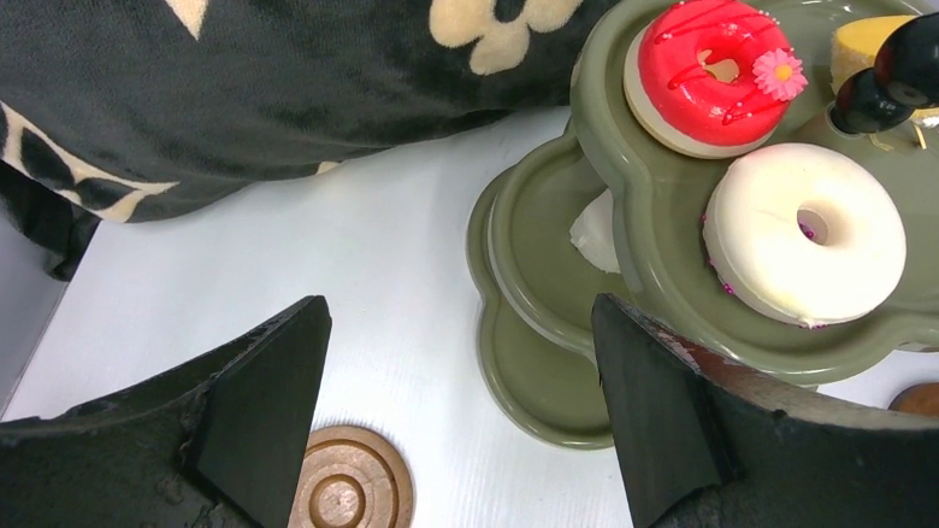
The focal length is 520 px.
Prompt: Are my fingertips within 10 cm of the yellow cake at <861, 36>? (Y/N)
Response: N

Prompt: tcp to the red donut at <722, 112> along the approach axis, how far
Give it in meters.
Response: 0.079 m in the pointing direction.

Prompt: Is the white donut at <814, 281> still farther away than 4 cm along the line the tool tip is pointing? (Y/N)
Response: N

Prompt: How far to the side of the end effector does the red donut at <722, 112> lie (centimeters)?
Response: Approximately 9.8 cm to the right.

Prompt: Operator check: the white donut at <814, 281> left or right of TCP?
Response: Right for the white donut at <814, 281>.

